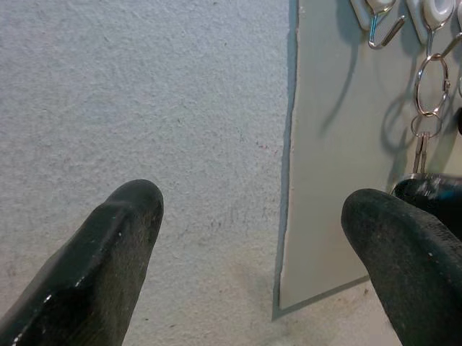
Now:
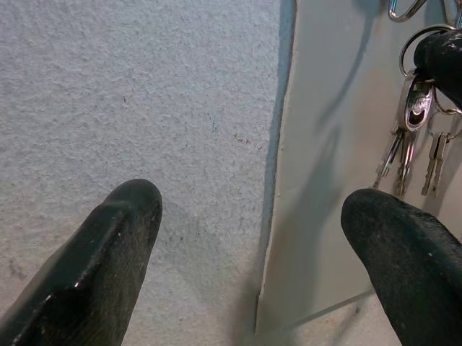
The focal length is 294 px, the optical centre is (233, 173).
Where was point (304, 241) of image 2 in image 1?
[315, 227]
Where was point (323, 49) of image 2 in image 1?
[320, 73]
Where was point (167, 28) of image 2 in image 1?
[207, 68]
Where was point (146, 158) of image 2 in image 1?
[194, 162]
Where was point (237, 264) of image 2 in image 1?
[262, 246]
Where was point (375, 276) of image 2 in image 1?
on the gripper
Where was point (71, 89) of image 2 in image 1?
[144, 116]
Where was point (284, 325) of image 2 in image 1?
[303, 300]
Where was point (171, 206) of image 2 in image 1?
[212, 199]
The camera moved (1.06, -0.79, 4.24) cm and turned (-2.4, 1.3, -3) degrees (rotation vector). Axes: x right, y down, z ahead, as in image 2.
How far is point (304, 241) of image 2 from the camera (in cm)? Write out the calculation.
Same point in image 1: (315, 227)
Lens distortion: small
Corrected for the turn = (315, 227) rotated by (2.4, -1.3, 3) degrees = (305, 218)
Shift in y = 218 − 241 = -23 px
Pixels from centre = 218 − 173 = 45 px
Depth = (focal length × move down − pixels from centre × move ahead) ÷ shift = (294 × (-0.79) − 45 × 4.24) ÷ (-23) = (-232.26 − 190.8) ÷ (-23) = -423.06 ÷ (-23) = 18.4 cm
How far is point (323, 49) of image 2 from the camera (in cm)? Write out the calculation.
Same point in image 1: (320, 73)
Lens distortion: small
Corrected for the turn = (320, 73) rotated by (2.4, -1.3, 3) degrees = (319, 64)
Shift in y = 64 − 49 = 15 px
Pixels from centre = 64 − 173 = -109 px
Depth = (focal length × move down − pixels from centre × move ahead) ÷ shift = (294 × (-0.79) − (-109) × 4.24) ÷ 15 = (-232.26 − (-462.16)) ÷ 15 = 229.9 ÷ 15 = 15.3 cm
